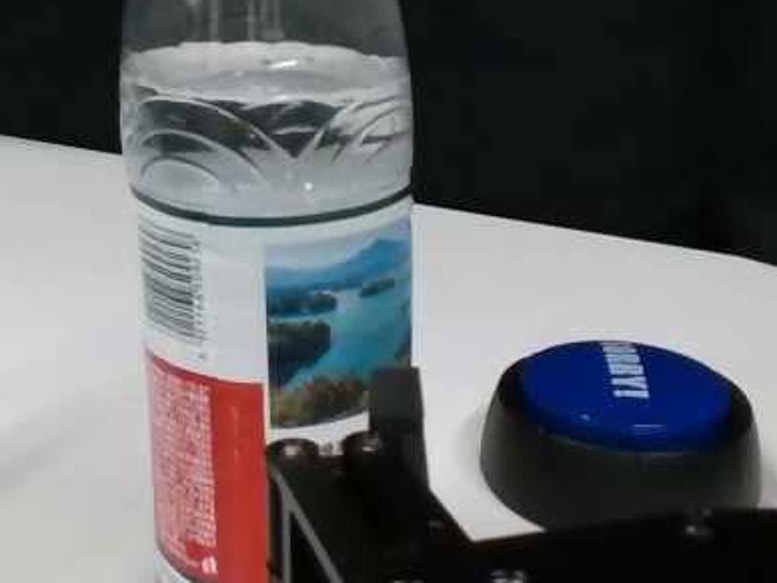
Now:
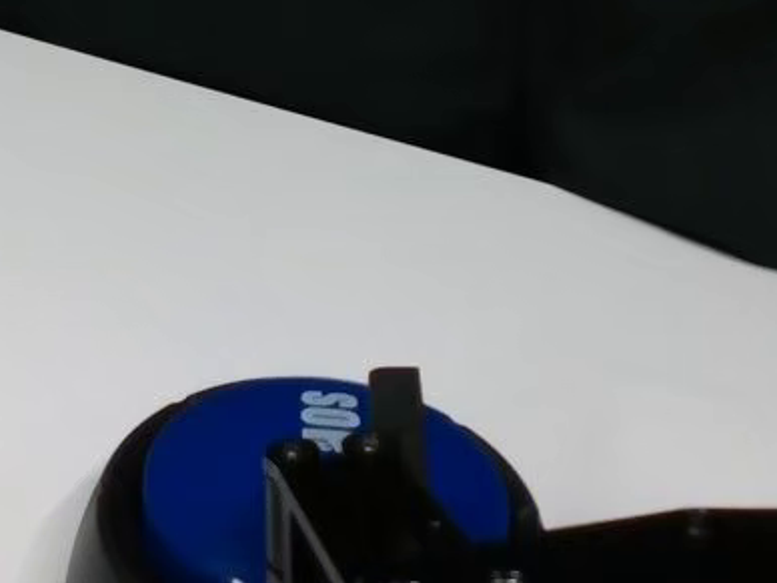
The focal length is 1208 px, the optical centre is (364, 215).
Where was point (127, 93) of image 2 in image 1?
[423, 221]
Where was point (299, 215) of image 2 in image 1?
[560, 285]
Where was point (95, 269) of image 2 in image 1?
[438, 320]
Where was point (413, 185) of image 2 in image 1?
[636, 263]
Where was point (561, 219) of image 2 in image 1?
[747, 277]
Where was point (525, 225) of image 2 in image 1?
[721, 282]
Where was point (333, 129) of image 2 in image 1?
[572, 233]
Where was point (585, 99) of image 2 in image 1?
[755, 192]
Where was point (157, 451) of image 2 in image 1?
[526, 371]
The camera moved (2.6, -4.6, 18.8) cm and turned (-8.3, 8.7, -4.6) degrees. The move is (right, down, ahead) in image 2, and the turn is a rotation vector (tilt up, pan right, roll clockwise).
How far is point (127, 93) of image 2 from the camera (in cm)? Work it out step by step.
In image 1: (423, 221)
Lens distortion: small
Corrected for the turn = (423, 221) rotated by (8.3, -8.7, 4.6) degrees = (245, 42)
Disparity in x = 245 - 127 = 118 px
Pixels from centre = 245 - 364 = -119 px
Depth = (focal length * move right - pixels from centre * move ahead) / disparity = (1208 * 2.6 - (-119) * 18.8) / 118 = (3140.8 - (-2237.2)) / 118 = 5378 / 118 = 45.6 cm
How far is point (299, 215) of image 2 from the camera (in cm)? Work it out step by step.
In image 1: (560, 285)
Lens distortion: small
Corrected for the turn = (560, 285) rotated by (8.3, -8.7, 4.6) degrees = (376, 118)
Disparity in y = 118 - 215 = -97 px
Pixels from centre = 118 - 215 = -97 px
Depth = (focal length * move down - pixels from centre * move ahead) / disparity = (1208 * (-4.6) - (-97) * 18.8) / (-97) = (-5556.8 - (-1823.6)) / (-97) = -3733.2 / (-97) = 38.5 cm
